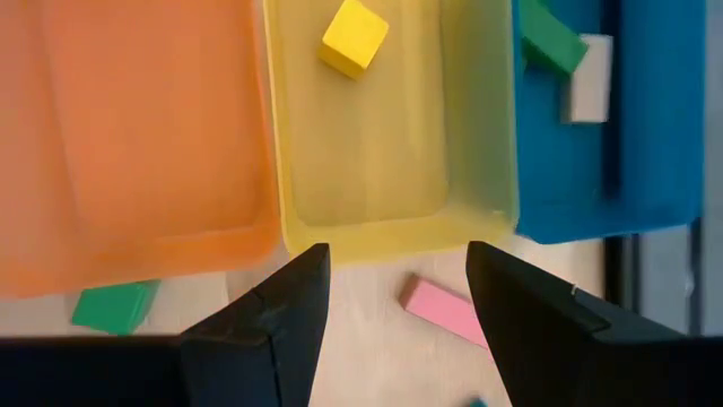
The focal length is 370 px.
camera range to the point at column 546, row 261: 28.6 cm
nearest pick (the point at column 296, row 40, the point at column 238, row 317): the point at column 238, row 317
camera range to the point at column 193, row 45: 22.0 cm
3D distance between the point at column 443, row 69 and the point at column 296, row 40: 10.1 cm
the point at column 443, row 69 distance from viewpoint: 25.3 cm
